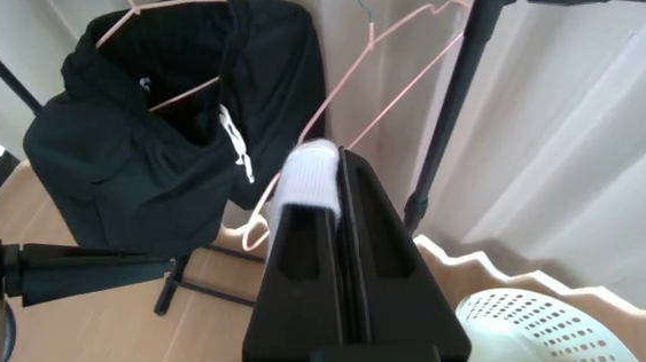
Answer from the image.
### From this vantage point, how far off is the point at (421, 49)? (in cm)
Roughly 62.6 centimetres from the viewpoint.

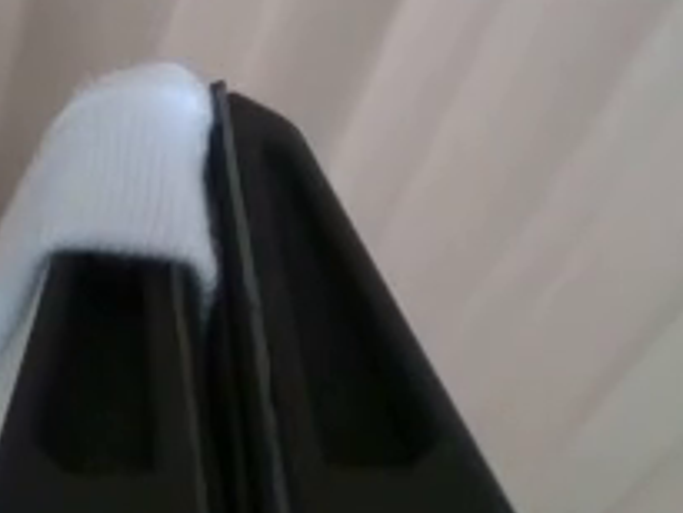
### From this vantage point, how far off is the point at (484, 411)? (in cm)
Roughly 122.9 centimetres from the viewpoint.

